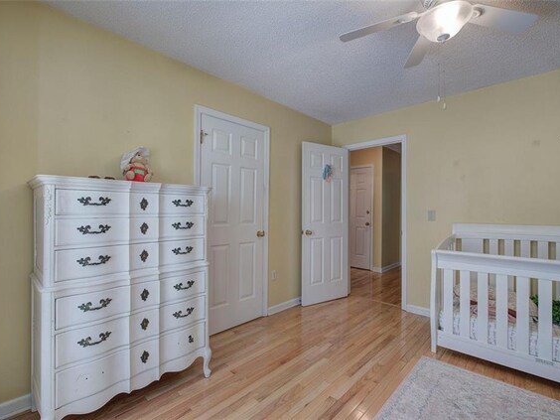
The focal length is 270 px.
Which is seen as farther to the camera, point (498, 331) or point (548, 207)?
point (548, 207)

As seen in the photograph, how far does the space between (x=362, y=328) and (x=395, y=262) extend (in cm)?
304

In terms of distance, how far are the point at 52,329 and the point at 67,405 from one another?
15.5 inches

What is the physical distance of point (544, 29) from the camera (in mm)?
1751

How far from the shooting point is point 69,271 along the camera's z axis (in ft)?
4.54

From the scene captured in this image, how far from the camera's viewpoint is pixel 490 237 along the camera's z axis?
8.36 feet

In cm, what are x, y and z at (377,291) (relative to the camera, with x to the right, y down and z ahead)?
(139, 115, 382)

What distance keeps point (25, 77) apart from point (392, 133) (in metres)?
3.29

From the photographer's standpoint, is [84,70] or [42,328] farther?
[84,70]

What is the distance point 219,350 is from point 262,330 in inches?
19.3

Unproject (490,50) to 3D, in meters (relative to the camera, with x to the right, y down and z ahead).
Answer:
(1.59, -1.20, 2.00)

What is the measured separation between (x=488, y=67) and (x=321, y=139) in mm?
1898

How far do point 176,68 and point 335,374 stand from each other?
267 centimetres

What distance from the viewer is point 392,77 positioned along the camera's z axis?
2439mm

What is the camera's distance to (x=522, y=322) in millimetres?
1821

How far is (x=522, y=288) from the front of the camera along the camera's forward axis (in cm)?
182

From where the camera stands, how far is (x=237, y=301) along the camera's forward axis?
8.95 ft

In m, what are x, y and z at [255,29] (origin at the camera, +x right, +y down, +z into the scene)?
(-0.16, -1.21, 1.82)

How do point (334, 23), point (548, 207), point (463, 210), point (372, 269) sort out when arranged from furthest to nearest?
point (372, 269), point (463, 210), point (548, 207), point (334, 23)

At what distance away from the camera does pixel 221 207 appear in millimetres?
2608

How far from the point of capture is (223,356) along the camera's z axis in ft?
7.11

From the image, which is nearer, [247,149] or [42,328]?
[42,328]

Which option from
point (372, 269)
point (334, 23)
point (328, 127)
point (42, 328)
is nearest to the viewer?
point (42, 328)
